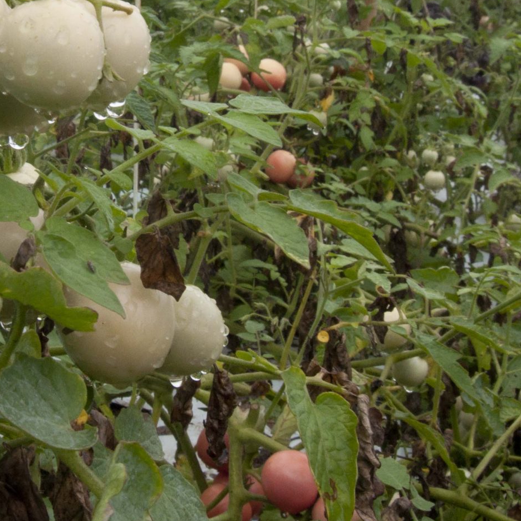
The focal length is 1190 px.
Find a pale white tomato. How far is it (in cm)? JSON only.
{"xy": [124, 334], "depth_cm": 58.8}
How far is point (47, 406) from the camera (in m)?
0.535
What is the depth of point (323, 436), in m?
0.608
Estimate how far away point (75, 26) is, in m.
0.521
